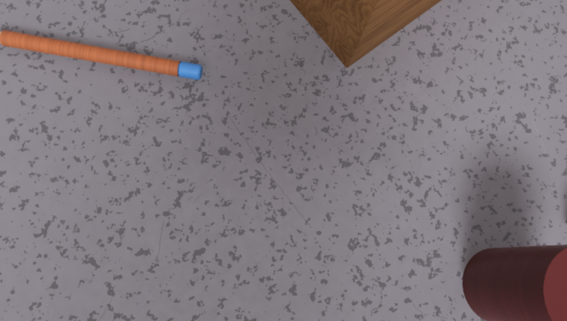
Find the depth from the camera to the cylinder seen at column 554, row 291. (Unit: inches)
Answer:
7.8 inches
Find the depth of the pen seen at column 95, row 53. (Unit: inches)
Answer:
11.3 inches
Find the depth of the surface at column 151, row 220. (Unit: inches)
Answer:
10.9 inches
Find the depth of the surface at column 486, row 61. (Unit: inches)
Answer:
12.3 inches
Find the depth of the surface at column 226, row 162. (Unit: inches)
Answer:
11.3 inches
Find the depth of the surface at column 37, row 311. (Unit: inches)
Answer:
10.4 inches
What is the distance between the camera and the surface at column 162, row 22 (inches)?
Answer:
12.0 inches
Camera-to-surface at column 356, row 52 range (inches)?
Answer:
11.2 inches
